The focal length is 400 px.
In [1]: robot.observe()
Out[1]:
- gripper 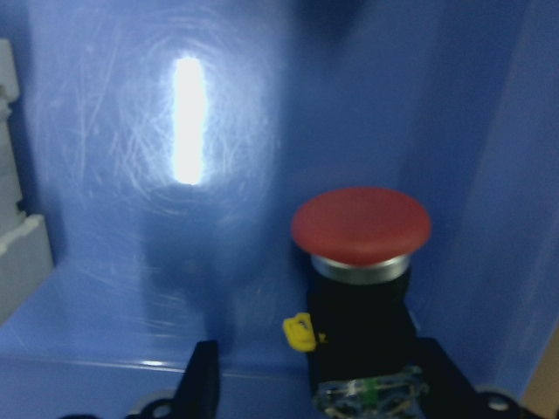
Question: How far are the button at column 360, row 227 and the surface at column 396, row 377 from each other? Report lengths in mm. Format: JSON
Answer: {"result_mm": 50}

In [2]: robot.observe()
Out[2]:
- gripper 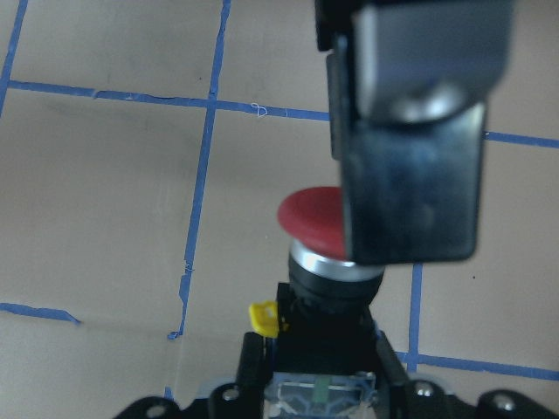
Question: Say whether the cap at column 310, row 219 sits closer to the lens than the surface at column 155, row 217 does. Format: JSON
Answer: {"result": true}

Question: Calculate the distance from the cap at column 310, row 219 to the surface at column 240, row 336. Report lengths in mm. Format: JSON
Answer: {"result_mm": 329}

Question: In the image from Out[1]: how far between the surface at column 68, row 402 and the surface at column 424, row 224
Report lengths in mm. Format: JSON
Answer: {"result_mm": 138}

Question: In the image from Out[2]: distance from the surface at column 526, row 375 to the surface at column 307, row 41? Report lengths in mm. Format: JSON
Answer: {"result_mm": 425}

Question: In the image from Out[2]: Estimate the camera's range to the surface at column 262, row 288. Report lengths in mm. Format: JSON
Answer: {"result_mm": 421}

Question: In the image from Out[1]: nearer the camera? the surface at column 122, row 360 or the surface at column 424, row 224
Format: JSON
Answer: {"result": "surface at column 424, row 224"}

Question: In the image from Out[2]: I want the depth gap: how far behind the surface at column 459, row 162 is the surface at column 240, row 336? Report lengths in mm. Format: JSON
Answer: {"result_mm": 332}

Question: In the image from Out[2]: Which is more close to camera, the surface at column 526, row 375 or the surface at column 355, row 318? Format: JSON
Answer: {"result": "surface at column 355, row 318"}

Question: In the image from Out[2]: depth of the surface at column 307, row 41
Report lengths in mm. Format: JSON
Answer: {"result_mm": 466}

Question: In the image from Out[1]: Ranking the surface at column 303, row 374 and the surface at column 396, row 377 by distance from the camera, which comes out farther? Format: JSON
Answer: {"result": "surface at column 303, row 374"}

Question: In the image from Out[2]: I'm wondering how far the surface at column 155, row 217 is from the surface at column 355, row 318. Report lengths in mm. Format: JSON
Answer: {"result_mm": 345}

